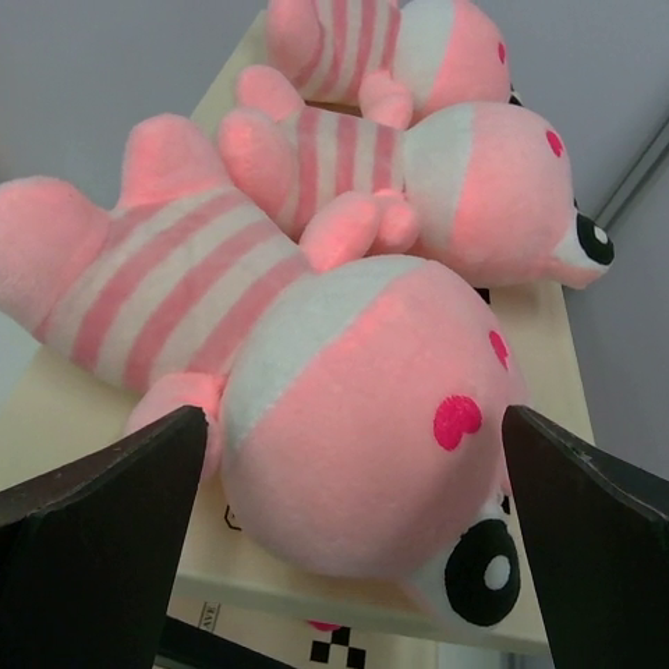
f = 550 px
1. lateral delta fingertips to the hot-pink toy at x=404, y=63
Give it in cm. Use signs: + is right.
3.0
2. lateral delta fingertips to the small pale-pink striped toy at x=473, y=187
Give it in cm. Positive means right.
4.9
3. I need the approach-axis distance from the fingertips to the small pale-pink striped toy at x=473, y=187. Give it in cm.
11.5
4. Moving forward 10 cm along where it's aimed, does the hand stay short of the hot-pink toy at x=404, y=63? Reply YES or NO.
YES
